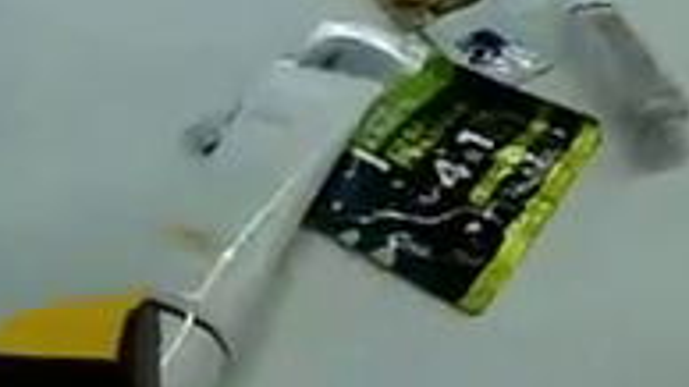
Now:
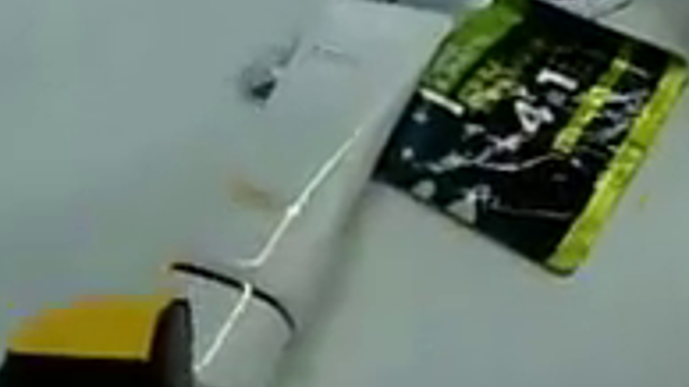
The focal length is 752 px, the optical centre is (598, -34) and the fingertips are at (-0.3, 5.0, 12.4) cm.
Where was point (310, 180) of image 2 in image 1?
[244, 227]
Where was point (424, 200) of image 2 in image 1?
[349, 246]
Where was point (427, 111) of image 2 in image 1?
[356, 168]
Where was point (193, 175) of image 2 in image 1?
[140, 219]
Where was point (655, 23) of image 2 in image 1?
[570, 88]
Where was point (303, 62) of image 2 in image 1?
[244, 122]
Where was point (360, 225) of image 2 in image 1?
[290, 268]
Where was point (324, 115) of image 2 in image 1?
[258, 169]
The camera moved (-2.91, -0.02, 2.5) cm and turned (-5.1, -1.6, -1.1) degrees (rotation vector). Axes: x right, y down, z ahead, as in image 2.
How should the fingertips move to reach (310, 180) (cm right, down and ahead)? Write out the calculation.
Same point in image 1: (244, 227)
Lens distortion: too large to triangulate
Estimated depth ≈ 23.4 cm
Right of the camera ≈ -9.8 cm
Down from the camera ≈ 7.3 cm
From the fingertips = (right, down, depth) - fingertips = (-9.8, 7.3, 23.4) - (-0.3, 5.0, 12.4) = (-9.5, 2.3, 11.0) cm
Is that point where the fingertips would close? no
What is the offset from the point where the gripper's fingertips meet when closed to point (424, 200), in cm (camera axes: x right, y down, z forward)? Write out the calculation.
Same point in image 1: (349, 246)
Lens distortion: too large to triangulate
Estimated depth ≈ 25.8 cm
Right of the camera ≈ -6.3 cm
Down from the camera ≈ 8.5 cm
From the fingertips = (right, down, depth) - fingertips = (-6.3, 8.5, 25.8) - (-0.3, 5.0, 12.4) = (-6.0, 3.5, 13.4) cm
Is that point where the fingertips would close? no
